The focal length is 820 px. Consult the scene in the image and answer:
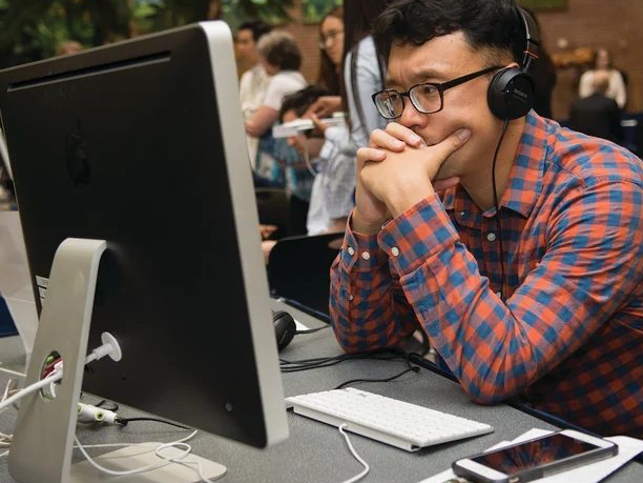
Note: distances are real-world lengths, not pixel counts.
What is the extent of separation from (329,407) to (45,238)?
0.44 meters

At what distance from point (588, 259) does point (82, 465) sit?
72 centimetres

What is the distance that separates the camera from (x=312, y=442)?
3.43 feet

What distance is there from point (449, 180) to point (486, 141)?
0.09 meters

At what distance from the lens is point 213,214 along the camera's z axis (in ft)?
2.52

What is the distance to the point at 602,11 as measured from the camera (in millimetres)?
13679

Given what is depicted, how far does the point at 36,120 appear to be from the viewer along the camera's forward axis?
1017 millimetres

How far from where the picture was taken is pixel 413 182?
1.19 metres

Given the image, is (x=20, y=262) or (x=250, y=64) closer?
(x=20, y=262)

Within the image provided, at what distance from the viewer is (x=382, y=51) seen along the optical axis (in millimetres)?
1428

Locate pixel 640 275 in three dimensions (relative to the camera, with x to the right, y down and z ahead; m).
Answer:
(0.45, 0.05, 1.15)

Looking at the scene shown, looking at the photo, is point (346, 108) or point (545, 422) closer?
point (545, 422)

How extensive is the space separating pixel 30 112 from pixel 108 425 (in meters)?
0.46

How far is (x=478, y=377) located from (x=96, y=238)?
528mm

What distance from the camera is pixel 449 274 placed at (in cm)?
113

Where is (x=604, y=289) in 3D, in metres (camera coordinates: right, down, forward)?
(0.39, 0.07, 1.12)

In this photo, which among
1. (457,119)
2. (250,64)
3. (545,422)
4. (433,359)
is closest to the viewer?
(545,422)

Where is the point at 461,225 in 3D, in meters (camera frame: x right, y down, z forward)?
(0.25, -0.03, 1.45)

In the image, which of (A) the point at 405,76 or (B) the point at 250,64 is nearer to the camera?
(A) the point at 405,76

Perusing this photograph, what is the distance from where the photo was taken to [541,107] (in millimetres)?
2964

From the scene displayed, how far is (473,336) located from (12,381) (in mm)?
829

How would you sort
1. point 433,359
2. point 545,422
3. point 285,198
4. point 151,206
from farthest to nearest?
point 285,198
point 433,359
point 545,422
point 151,206

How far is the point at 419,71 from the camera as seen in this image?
129 cm
